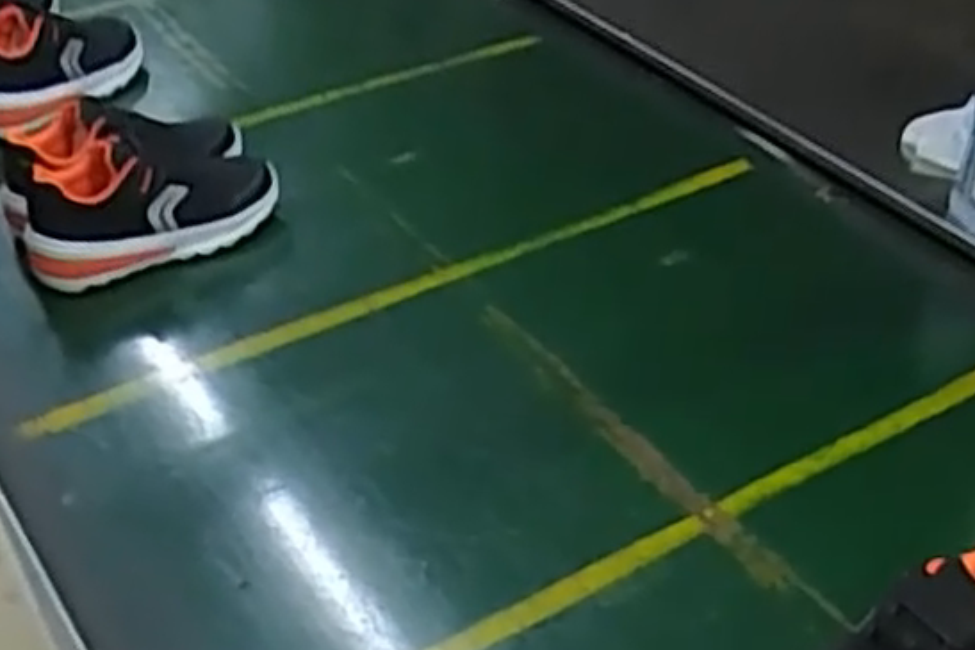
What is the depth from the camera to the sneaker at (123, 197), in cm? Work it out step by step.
Opposite edges: (1, 192), (278, 192)
Physical size across the view ~ 24.6 cm
Size in pixels = 278 - 1 = 277 px
Focal length ~ 1210 px
Distance from the camera = focal length * physical size / size in pixels = 1210 * 24.6 / 277 = 107.5 cm
